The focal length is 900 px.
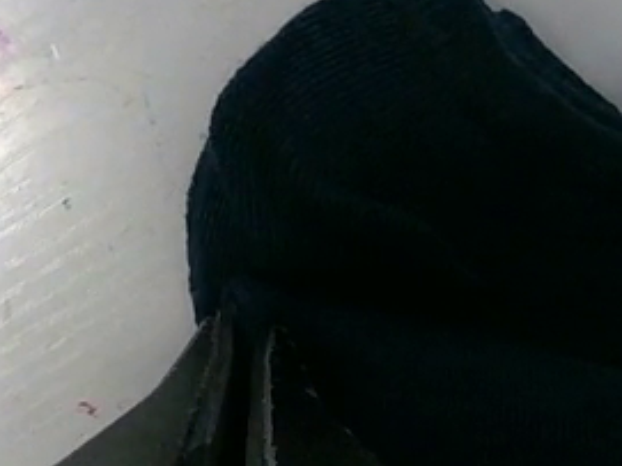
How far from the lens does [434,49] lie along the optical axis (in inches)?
5.73

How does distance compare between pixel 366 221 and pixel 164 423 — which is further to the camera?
pixel 366 221

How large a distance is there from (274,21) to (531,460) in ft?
0.281

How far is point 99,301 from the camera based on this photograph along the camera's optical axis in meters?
0.158

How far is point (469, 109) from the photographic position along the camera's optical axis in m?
0.148

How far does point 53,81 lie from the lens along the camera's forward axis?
0.499 ft

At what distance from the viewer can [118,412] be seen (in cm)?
16.0

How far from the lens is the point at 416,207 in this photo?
0.494 feet

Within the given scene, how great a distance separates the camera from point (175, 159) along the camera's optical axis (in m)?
0.156

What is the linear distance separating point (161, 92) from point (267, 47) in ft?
0.066

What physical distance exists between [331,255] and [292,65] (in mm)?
32

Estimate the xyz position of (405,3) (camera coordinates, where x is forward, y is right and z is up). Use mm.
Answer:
(145, 15, 37)

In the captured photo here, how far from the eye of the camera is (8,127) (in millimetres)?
152

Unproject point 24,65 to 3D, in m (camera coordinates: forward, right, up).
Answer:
(0.151, -0.049, 0.028)

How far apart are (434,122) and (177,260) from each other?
0.166 feet

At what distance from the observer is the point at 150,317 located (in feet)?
0.522

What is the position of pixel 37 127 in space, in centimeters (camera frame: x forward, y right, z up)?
(15.2, -4.7, 1.8)

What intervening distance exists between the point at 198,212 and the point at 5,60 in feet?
0.136

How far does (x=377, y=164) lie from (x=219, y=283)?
0.034m

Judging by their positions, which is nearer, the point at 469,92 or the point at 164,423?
the point at 164,423
